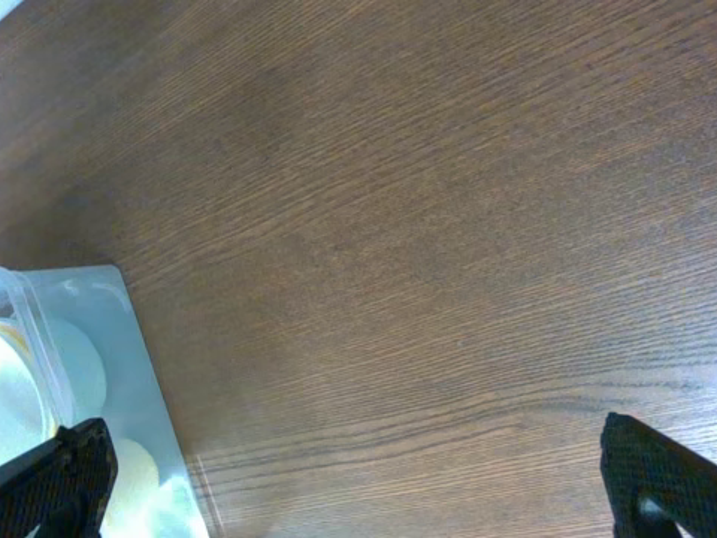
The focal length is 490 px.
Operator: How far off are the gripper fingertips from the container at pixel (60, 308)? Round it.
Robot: 30 centimetres
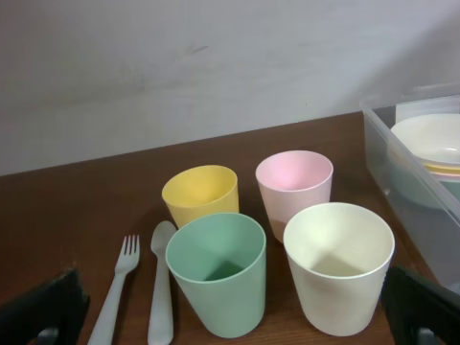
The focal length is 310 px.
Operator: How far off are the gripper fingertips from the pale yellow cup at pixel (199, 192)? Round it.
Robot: 26 centimetres
